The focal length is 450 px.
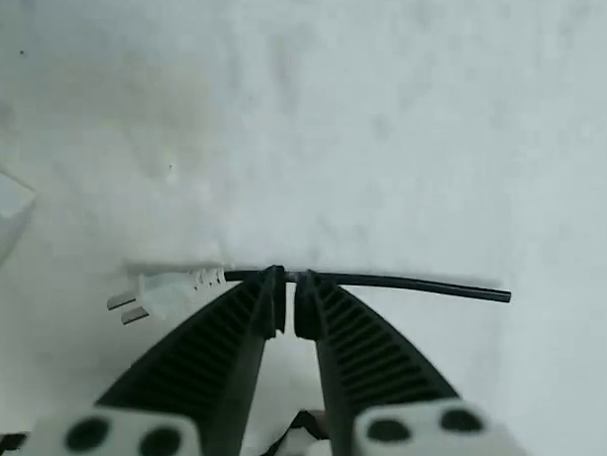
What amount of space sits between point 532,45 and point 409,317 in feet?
0.423

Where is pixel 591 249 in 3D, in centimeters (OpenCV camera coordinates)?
(12.4, 0.9, 19.6)

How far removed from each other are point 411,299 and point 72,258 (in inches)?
6.44

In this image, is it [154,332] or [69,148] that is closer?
[69,148]

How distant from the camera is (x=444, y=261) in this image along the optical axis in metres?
0.205

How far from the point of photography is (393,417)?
7.8 cm

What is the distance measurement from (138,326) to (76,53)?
137 mm

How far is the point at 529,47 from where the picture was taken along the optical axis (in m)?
0.159

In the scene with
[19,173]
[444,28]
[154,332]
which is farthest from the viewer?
[154,332]

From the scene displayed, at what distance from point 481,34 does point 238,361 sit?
0.451 ft

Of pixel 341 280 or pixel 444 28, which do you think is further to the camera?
pixel 341 280

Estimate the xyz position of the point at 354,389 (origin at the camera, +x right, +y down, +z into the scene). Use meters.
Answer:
(0.010, 0.031, 0.088)

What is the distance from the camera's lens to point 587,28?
155 mm

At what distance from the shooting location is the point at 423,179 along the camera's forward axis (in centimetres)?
18.5

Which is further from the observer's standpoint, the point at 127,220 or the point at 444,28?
the point at 127,220

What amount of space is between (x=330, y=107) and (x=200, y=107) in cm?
5.1

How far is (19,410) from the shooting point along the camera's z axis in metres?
0.273

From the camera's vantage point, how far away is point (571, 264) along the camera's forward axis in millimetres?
200

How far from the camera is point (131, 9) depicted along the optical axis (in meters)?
0.158

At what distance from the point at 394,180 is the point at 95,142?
0.124 meters

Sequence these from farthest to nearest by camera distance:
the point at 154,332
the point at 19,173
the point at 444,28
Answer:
the point at 154,332 → the point at 19,173 → the point at 444,28

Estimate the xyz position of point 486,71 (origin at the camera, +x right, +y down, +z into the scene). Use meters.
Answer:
(0.067, -0.057, 0.164)

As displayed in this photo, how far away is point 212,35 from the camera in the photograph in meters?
0.162
